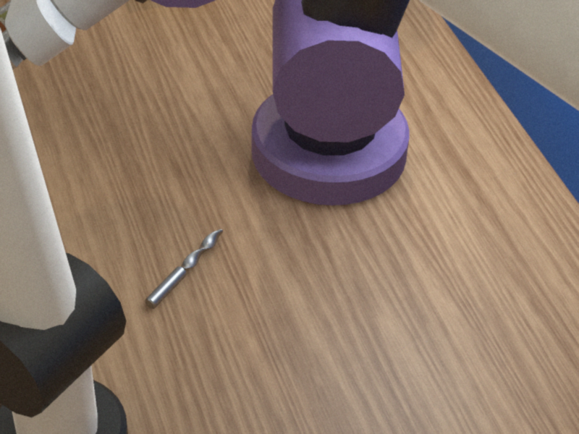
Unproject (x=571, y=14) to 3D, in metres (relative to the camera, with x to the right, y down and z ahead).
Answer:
(0.095, -0.069, 0.429)

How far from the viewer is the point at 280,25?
1.046m

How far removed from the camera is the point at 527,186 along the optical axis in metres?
1.126

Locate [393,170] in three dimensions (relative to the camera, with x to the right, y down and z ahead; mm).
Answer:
(90, -41, 1101)

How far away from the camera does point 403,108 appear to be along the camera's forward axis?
1.198 meters

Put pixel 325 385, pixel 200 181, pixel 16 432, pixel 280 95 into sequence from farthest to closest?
1. pixel 200 181
2. pixel 280 95
3. pixel 325 385
4. pixel 16 432

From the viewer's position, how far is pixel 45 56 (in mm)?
1004

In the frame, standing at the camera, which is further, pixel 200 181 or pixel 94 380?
pixel 200 181

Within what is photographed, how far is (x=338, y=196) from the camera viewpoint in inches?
42.85

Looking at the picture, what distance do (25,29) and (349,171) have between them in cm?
29.3

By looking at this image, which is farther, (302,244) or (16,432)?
(302,244)

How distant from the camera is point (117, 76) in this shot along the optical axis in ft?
4.001

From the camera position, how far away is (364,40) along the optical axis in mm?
992

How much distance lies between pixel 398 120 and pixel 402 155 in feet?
0.139

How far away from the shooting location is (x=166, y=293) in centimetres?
101.3

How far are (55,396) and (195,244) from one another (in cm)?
29.2

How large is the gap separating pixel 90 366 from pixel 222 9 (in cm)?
58.2

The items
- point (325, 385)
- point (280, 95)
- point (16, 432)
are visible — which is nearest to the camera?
point (16, 432)

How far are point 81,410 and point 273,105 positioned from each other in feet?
1.296

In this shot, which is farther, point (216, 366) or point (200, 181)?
point (200, 181)

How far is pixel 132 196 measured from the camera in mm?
1101

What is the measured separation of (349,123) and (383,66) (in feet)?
0.211

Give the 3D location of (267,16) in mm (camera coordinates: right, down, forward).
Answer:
(-23, -206, 1297)
